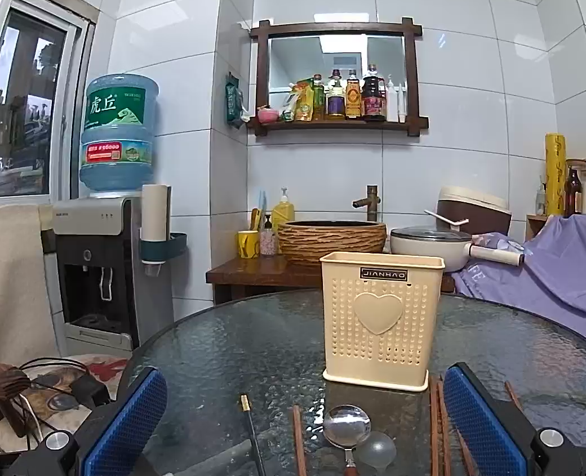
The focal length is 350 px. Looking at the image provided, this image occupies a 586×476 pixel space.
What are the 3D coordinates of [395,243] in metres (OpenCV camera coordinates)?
(0.328, 0.014, 1.079)

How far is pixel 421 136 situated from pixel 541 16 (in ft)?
3.427

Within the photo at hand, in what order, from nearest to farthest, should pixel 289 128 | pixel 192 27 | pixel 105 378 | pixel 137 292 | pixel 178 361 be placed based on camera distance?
1. pixel 178 361
2. pixel 105 378
3. pixel 137 292
4. pixel 192 27
5. pixel 289 128

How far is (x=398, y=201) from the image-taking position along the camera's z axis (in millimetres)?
1420

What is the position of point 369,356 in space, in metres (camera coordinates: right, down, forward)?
(0.091, 0.140, 0.386)

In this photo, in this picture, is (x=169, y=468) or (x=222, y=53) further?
(x=222, y=53)

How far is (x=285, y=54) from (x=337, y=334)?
1.436 meters

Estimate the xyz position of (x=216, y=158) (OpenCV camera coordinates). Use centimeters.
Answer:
(-27.0, -28.6, 118.5)

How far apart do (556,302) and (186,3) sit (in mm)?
1628

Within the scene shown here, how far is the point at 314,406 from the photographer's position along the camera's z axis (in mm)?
349

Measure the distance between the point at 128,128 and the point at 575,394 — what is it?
4.002ft

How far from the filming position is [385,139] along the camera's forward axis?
4.612 ft

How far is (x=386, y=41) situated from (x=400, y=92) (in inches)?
11.24

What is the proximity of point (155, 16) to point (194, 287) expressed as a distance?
1103 millimetres

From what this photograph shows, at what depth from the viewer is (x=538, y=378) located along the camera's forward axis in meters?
0.351

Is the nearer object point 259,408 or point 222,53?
point 259,408

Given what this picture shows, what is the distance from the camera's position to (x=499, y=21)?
48.36 inches

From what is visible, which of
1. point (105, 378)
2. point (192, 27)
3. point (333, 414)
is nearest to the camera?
point (333, 414)

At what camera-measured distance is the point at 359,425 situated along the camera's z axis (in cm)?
28.3

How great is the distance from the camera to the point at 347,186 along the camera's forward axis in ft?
4.765

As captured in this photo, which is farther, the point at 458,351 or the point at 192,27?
the point at 192,27

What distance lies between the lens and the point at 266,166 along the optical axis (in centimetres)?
150.6

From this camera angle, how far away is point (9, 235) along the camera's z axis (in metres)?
0.783
